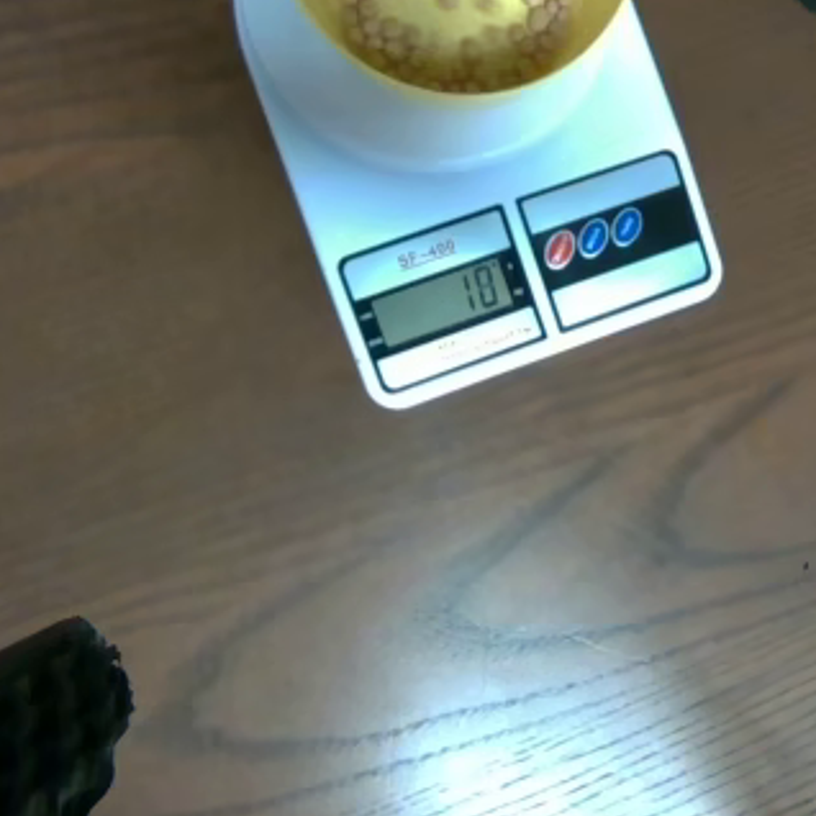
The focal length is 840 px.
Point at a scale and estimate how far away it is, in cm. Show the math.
Pixel: (506, 219)
Edge pixels: (292, 180), (649, 52)
Apparent size = √((649 − 292)² + (180 − 52)²) = 379 px
Real size ≈ 15.0 cm
Distance from the camera = focal length × real size ÷ apparent size = 840 × 15.0 ÷ 379 = 33.2 cm
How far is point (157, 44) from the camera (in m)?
0.334
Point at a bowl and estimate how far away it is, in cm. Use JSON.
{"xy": [460, 6], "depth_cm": 30.5}
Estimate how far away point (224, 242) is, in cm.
33.5
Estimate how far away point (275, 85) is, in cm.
30.6
